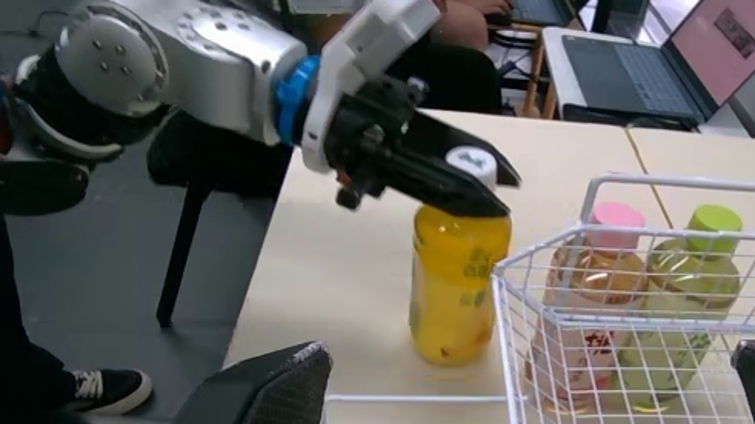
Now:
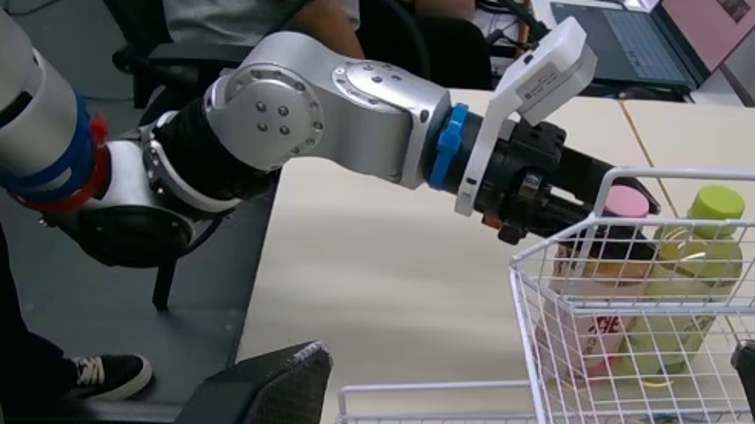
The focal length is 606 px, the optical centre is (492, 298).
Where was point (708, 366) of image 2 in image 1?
[700, 389]
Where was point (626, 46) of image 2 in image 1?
[635, 79]
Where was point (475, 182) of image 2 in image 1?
moved
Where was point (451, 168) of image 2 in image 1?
moved
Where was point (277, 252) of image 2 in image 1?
[272, 264]
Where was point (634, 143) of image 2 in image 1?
[637, 167]
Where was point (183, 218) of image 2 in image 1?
moved
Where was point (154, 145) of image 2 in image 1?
moved
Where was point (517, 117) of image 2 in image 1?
moved
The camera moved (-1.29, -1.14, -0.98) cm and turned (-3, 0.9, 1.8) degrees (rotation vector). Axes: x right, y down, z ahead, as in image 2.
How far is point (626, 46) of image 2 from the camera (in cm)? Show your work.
Same point in image 1: (635, 79)
Lens distortion: small
With the camera's turn undone = (635, 79) rotated by (3, -0.9, -1.8) degrees = (620, 39)
Shift in y = 39 - 46 = -7 px, too small to triangulate
Depth ≈ 125.4 cm
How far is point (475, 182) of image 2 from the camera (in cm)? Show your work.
Same point in image 1: it moved, so can't triangulate
Depth ≈ 34.8 cm
